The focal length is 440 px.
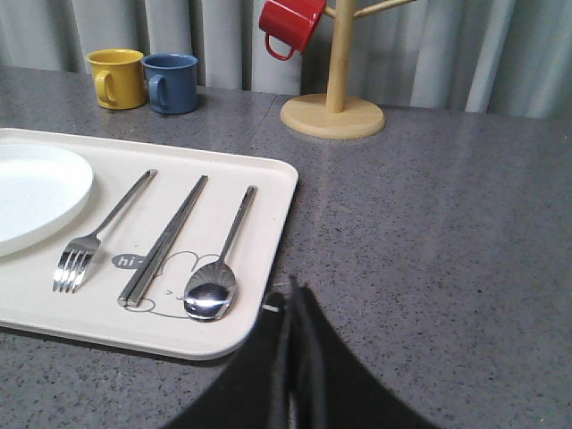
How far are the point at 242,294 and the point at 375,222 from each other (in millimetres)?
156

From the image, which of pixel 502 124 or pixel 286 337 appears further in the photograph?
pixel 502 124

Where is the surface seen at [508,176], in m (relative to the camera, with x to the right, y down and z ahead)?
(0.259, -0.032, 0.509)

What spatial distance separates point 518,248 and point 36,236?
411 millimetres

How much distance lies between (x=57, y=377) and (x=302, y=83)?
57.8 cm

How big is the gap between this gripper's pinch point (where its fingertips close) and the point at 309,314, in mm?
21

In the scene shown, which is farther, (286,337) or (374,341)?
(374,341)

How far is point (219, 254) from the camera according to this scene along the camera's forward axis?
36.8 cm

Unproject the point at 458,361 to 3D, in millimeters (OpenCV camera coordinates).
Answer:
(114, 103, 289)

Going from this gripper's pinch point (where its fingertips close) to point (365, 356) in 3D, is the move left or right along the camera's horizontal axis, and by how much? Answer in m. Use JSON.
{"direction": "right", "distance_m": 0.050}

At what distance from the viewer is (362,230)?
1.337 ft

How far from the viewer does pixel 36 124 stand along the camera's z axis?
1.879 ft

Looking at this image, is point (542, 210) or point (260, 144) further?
point (260, 144)

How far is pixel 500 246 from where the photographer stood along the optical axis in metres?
0.397

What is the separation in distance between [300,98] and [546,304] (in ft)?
1.451

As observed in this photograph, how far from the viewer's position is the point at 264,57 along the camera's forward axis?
2.315 ft

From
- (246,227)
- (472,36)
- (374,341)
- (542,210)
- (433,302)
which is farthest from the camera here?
(472,36)

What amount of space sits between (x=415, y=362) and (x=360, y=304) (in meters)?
0.057

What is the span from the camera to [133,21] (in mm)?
728

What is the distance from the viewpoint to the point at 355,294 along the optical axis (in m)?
0.336

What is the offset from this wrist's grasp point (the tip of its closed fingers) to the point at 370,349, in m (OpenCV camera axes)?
(0.055, 0.064, 0.178)

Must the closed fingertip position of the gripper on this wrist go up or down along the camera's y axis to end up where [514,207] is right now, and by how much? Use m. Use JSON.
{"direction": "up", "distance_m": 0.028}

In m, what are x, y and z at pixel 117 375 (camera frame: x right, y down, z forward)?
(-0.101, 0.104, 0.270)

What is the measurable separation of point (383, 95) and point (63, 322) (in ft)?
1.872

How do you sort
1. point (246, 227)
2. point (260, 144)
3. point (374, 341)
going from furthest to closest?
point (260, 144), point (246, 227), point (374, 341)

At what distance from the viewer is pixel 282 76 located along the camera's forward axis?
719 millimetres

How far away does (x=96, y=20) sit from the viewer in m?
0.717
